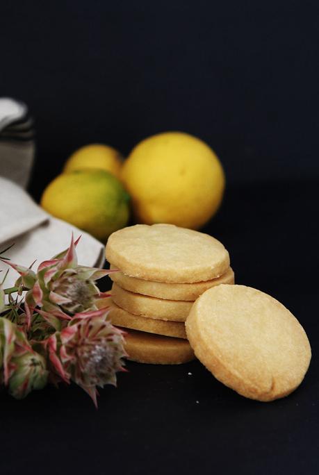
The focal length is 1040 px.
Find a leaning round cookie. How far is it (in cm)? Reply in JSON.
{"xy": [249, 342], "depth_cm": 49.3}
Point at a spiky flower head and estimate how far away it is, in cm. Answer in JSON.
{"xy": [88, 351], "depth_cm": 45.6}
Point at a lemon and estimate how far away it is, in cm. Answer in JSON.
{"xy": [174, 180], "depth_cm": 70.5}
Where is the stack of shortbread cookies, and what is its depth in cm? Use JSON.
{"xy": [162, 287], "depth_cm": 51.7}
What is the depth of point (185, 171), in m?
0.708
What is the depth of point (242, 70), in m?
0.903
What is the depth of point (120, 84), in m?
0.902
